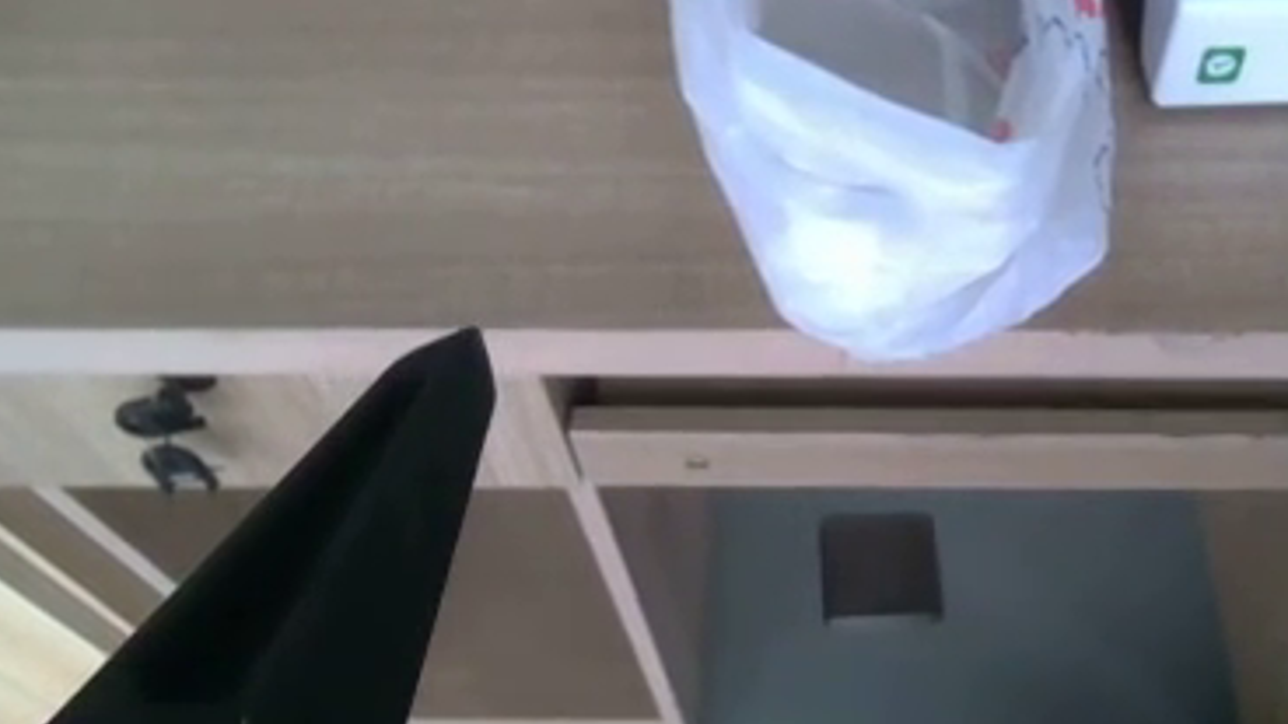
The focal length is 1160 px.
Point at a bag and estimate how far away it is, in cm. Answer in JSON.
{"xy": [904, 127], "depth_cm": 32.0}
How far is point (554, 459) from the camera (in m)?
0.527
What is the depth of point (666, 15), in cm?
51.2
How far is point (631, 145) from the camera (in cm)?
46.8
